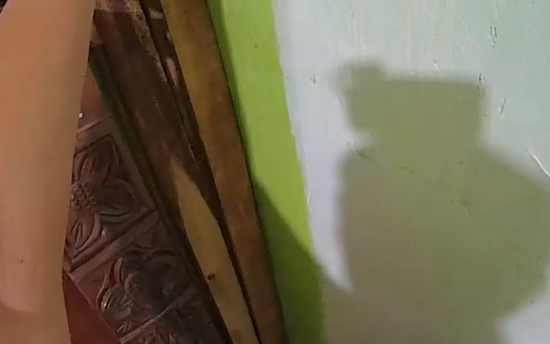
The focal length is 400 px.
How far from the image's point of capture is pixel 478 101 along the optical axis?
0.282 m

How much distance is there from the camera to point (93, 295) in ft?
1.192

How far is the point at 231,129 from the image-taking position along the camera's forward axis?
55.8cm

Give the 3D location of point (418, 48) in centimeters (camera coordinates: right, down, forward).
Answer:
(11.7, -10.3, 29.9)

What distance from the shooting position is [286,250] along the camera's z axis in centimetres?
66.3

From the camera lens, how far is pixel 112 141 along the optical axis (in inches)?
13.38

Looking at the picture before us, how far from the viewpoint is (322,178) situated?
1.597 feet

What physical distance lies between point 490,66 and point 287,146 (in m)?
0.289

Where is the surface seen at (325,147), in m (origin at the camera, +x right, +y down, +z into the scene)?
(0.058, -0.028, 0.454)

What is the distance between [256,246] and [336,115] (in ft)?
1.148

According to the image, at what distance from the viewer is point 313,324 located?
74.6 cm

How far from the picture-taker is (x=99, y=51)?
16.55 inches

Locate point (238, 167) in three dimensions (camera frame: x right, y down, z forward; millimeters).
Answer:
(-55, -7, 591)

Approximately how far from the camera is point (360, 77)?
1.194 ft
